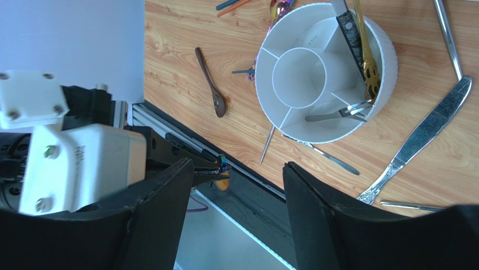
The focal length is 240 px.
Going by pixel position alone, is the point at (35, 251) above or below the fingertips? Below.
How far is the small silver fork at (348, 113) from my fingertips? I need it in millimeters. 155 mm.
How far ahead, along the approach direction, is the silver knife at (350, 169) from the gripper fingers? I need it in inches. 4.0 in.
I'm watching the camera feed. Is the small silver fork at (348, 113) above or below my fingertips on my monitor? Above.
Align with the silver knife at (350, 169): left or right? Right.
